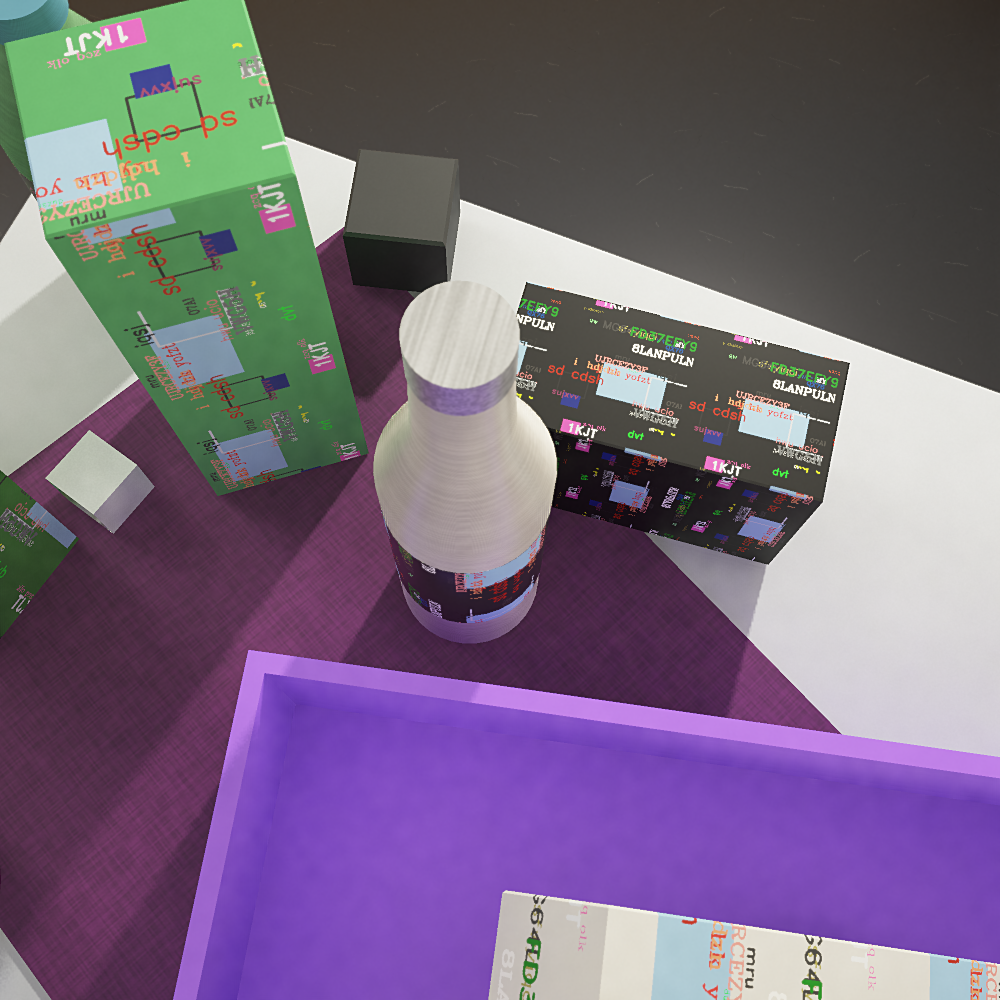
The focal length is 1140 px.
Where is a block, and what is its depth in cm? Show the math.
Location: (402, 220)
Opposite edges: (394, 288), (408, 154)
Apparent span = √((408 − 394)² + (288 − 154)²) = 135 px
True span ≈ 6.2 cm
Distance from the camera = focal length × true span ÷ apparent span = 1140 × 6.2 ÷ 135 = 52.4 cm
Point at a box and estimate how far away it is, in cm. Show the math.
Location: (190, 232)
Opposite edges: (72, 279), (307, 218)
Apparent span = √((307 − 72)² + (279 − 218)²) = 243 px
True span ≈ 7.0 cm
Distance from the camera = focal length × true span ÷ apparent span = 1140 × 7.0 ÷ 243 = 32.8 cm
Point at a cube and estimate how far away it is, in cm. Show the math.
Location: (100, 481)
Opposite edges: (69, 453), (133, 509)
Apparent span = √((133 − 69)² + (509 − 453)²) = 85 px
True span ≈ 3.6 cm
Distance from the camera = focal length × true span ÷ apparent span = 1140 × 3.6 ÷ 85 = 48.3 cm
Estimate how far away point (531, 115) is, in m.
1.384
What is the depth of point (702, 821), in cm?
46.6
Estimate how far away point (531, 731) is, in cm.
45.8
